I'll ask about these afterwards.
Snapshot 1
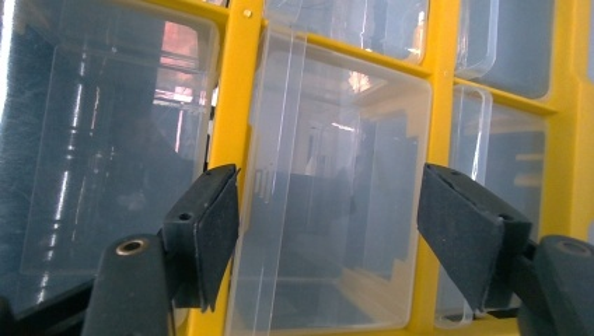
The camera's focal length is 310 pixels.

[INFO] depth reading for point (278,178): 4.5 inches
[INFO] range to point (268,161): 4.5 inches
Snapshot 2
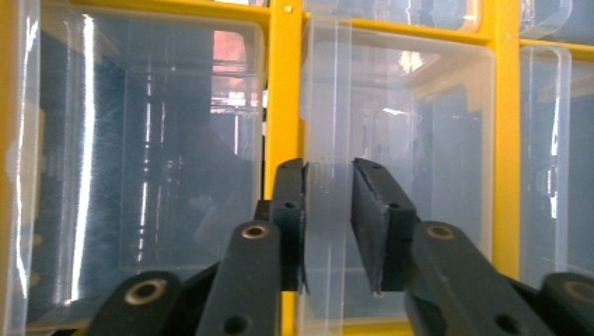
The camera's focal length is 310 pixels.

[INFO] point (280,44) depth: 4.5 inches
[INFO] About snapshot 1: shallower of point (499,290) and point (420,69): point (499,290)
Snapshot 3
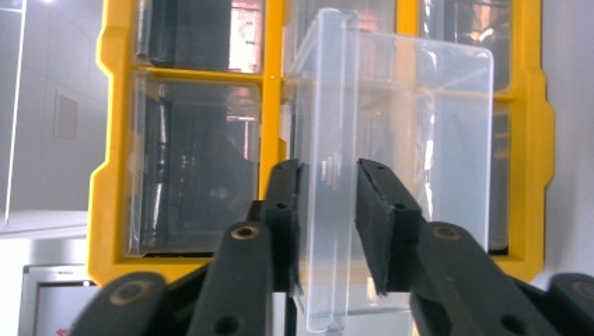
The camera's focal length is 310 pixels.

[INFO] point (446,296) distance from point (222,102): 7.2 inches
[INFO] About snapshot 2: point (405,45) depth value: 5.2 inches
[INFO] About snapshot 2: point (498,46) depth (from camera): 5.1 inches
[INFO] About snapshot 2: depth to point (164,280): 2.4 inches
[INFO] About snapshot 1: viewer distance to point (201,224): 2.5 inches
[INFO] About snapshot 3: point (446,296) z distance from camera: 2.2 inches
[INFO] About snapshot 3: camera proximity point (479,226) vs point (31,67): point (479,226)
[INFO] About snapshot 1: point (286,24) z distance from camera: 4.7 inches
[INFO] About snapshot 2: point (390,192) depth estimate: 3.2 inches
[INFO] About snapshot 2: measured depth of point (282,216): 2.9 inches
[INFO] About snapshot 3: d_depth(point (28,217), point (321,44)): 65.8 inches
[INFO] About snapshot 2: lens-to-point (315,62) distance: 3.7 inches
